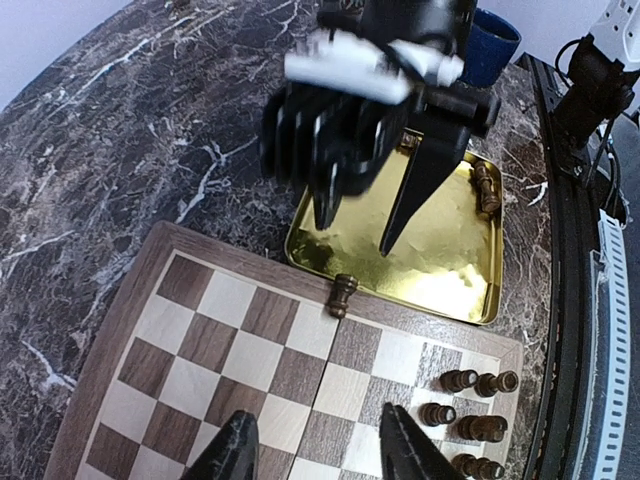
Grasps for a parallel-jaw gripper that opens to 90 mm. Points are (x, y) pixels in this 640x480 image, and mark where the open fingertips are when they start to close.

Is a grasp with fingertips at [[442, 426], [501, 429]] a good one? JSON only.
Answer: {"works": true}

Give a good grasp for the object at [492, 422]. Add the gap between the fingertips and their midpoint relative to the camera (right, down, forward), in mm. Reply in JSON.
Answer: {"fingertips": [[443, 406], [502, 444]], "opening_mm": 55, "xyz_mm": [103, 117, 179]}

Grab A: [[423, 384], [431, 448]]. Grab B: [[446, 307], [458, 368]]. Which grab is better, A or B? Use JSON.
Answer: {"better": "A", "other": "misses"}

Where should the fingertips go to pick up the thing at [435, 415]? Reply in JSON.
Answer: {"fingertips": [[409, 406], [452, 426]]}

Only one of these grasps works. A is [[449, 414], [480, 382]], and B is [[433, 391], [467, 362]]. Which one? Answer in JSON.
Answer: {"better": "B", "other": "slips"}

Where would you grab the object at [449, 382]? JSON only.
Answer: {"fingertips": [[440, 369], [467, 392]]}

